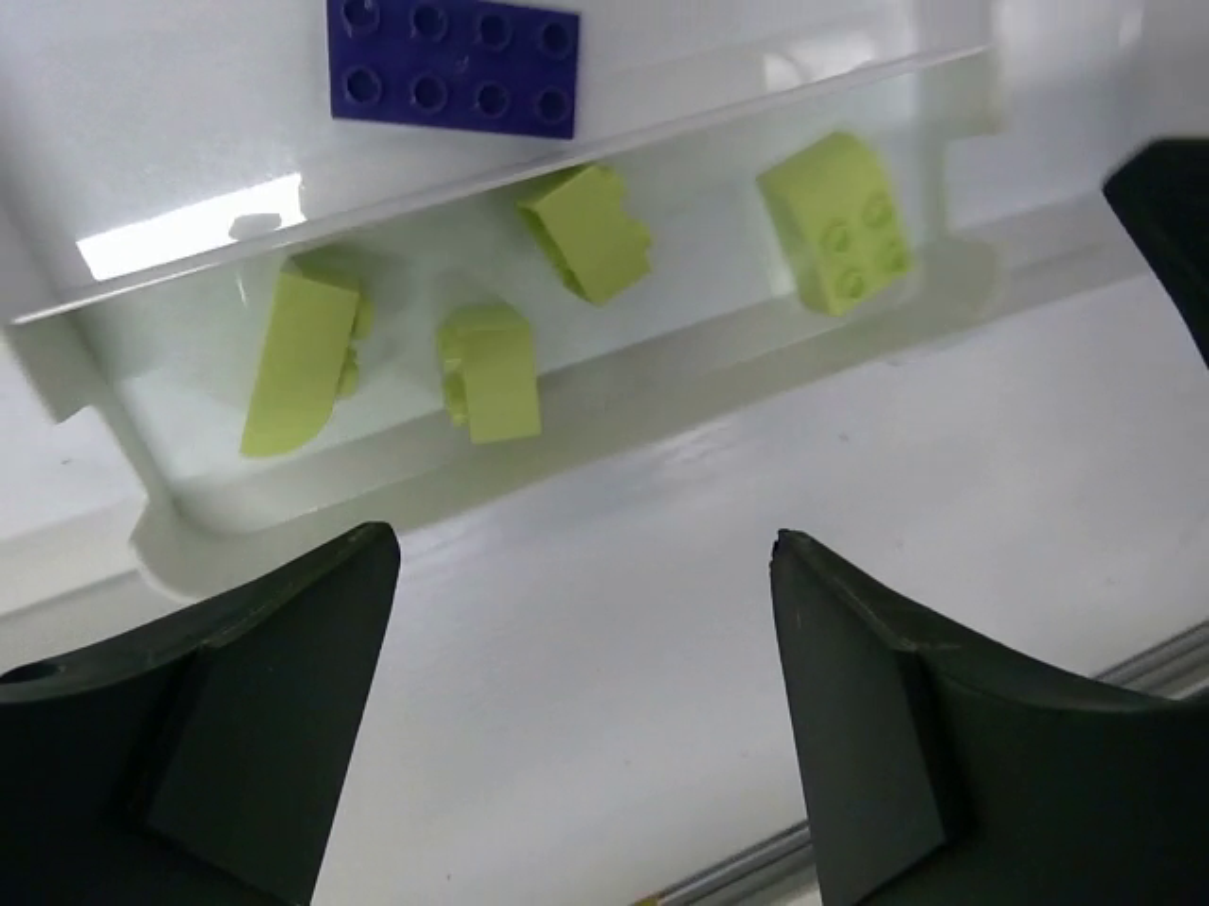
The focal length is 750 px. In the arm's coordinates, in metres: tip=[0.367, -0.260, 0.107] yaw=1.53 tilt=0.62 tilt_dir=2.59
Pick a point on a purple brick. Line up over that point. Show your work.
Purple brick: at (456, 65)
Spot straight below the gripper: (510, 444)
Gap right in the picture ≈ -0.006 m
Gap up in the picture ≈ 0.096 m
Picture right, in the arm's axes = (cos(yaw), sin(yaw)) = (cos(1.53), sin(1.53)) = (0.041, 0.999)
Picture up, in the arm's axes = (-sin(yaw), cos(yaw)) = (-0.999, 0.041)
Move = gap right * picture right + gap up * picture up = -0.006 * (0.041, 0.999) + 0.096 * (-0.999, 0.041) = (-0.096, -0.002) m
New position = tip + move = (0.367, -0.260) + (-0.096, -0.002) = (0.271, -0.262) m
Length of the move = sqrt((-0.096)^2 + (-0.002)^2) = 0.096 m
Already lined up (within 0.02 m)? 0.096 >= 0.02, so no
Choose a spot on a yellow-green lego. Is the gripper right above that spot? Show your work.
Yellow-green lego: at (828, 199)
Spot straight below the gripper: (510, 444)
Gap right in the picture ≈ 0.101 m
Gap up in the picture ≈ 0.064 m
Picture right, in the arm's axes = (cos(yaw), sin(yaw)) = (cos(1.53), sin(1.53)) = (0.041, 0.999)
Picture up, in the arm's axes = (-sin(yaw), cos(yaw)) = (-0.999, 0.041)
Move = gap right * picture right + gap up * picture up = 0.101 * (0.041, 0.999) + 0.064 * (-0.999, 0.041) = (-0.060, 0.104) m
New position = tip + move = (0.367, -0.260) + (-0.060, 0.104) = (0.307, -0.156) m
Length of the move = sqrt((-0.060)^2 + 0.104^2) = 0.120 m
Lined up (within 0.02 m)? 0.120 >= 0.02, so no
